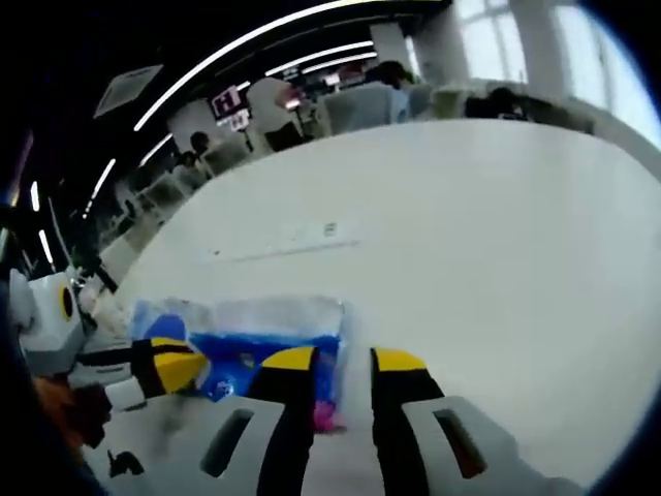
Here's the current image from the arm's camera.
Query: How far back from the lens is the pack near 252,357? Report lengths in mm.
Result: approximately 149 mm
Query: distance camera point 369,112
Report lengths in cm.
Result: approximately 112.3 cm
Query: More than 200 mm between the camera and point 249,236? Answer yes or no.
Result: yes
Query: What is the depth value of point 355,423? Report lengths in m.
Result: approximately 0.114 m
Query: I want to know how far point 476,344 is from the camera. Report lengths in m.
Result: approximately 0.129 m
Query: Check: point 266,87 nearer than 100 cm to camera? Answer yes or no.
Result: no
